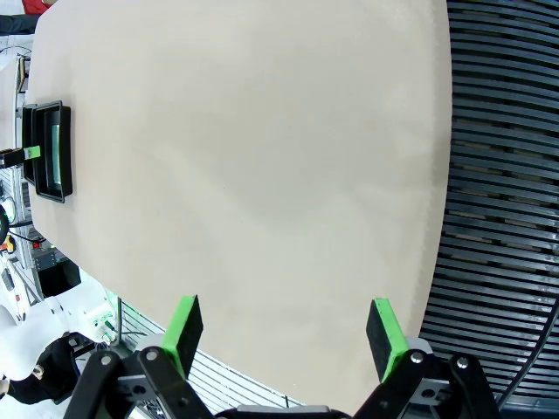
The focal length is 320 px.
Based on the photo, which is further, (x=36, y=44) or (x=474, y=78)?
(x=36, y=44)

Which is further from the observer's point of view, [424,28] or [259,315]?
[259,315]

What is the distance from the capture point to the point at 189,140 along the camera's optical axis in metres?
0.327

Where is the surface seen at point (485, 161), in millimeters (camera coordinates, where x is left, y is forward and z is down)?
(-142, 181, -38)

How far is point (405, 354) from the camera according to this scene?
3.51 inches

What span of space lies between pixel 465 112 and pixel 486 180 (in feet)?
0.162

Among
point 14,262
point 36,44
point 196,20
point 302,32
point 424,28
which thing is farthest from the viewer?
point 14,262

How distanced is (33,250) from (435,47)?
2.069 meters

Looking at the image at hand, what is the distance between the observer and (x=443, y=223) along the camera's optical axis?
0.687ft

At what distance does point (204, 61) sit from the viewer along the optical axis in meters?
0.296

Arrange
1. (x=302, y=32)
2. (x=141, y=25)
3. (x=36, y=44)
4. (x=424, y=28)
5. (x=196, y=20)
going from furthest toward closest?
1. (x=36, y=44)
2. (x=141, y=25)
3. (x=196, y=20)
4. (x=302, y=32)
5. (x=424, y=28)

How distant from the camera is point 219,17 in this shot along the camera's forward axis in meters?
0.275

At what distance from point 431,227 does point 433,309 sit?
6.6 centimetres

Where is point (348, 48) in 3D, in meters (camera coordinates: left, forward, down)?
(-0.057, 0.226, -0.138)

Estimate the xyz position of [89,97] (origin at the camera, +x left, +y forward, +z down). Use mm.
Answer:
(312, 420, -196)

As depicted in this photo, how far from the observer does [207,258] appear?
1.153 ft

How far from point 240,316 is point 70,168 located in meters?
0.428

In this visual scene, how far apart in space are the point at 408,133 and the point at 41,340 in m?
0.914

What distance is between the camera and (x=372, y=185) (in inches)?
9.60

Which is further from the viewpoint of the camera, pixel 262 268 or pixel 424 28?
pixel 262 268

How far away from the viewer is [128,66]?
358mm

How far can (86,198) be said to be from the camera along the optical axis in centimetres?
47.4

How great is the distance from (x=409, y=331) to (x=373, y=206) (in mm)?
119
